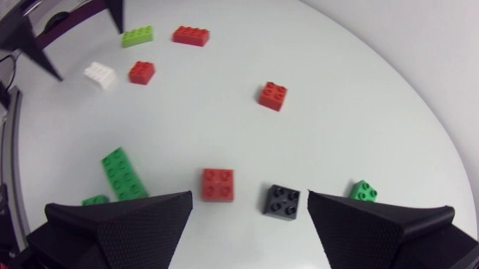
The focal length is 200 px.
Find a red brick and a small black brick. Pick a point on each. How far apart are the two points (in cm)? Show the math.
Red brick: at (217, 183), depth ≈ 19.0 cm
Small black brick: at (284, 201), depth ≈ 19.4 cm
Offset across the image ≈ 7.0 cm
Depth offset = 19.4 - 19.0 = 0.4 cm
Total distance = √(offset across the image² + depth offset²) = √(7.0² + 0.4²) = 7.0 cm
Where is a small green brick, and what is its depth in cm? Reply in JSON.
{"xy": [362, 190], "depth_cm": 21.5}
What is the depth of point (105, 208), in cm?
5.4
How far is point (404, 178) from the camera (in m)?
0.261
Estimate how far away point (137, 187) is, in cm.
17.1
